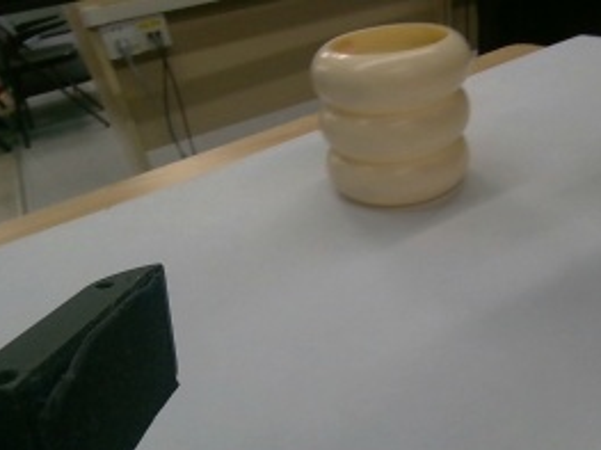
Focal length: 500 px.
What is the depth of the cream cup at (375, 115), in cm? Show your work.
Real size ~ 9.7 cm
Opposite edges: (318, 115), (467, 115)
Size in pixels = 467 - 318 = 149 px
Depth = focal length * real size / size in pixels = 500 * 9.7 / 149 = 32.6 cm
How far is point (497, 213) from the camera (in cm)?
32.3
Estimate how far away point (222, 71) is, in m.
1.449
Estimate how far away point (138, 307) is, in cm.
8.0
